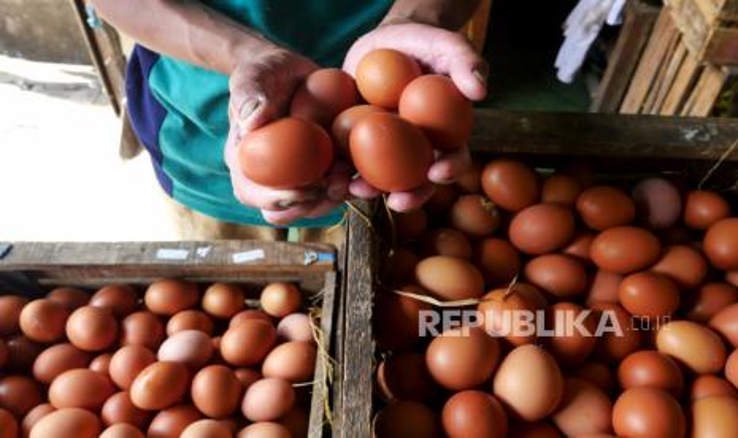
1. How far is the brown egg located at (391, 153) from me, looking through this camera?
0.496 m.
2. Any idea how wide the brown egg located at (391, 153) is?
0.042 m.
